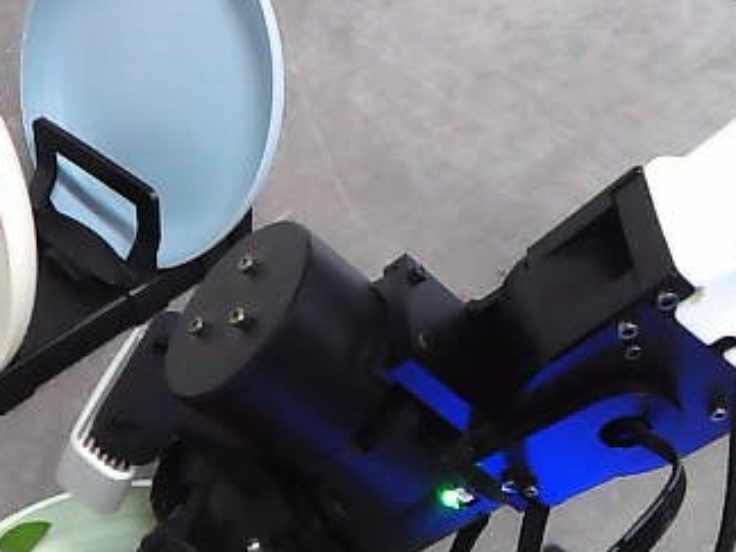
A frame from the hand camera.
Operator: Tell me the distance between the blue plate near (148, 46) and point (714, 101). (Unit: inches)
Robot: 16.9
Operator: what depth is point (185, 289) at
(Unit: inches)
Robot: 24.1
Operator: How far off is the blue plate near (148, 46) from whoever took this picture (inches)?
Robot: 23.7
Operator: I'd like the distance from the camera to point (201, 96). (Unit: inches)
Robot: 23.1
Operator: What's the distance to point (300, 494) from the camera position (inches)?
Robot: 12.8
